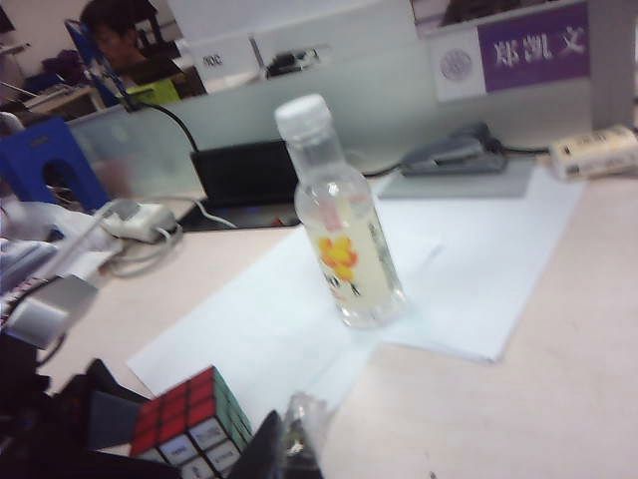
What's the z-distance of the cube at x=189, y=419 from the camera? Roughly 27.5 cm.
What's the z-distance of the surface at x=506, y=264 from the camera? Roughly 42.3 cm.
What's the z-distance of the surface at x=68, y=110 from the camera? Roughly 340.1 cm.
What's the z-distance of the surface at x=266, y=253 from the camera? Roughly 58.5 cm.
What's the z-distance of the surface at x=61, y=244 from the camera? Roughly 74.8 cm.
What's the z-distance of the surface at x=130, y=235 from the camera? Roughly 72.6 cm.
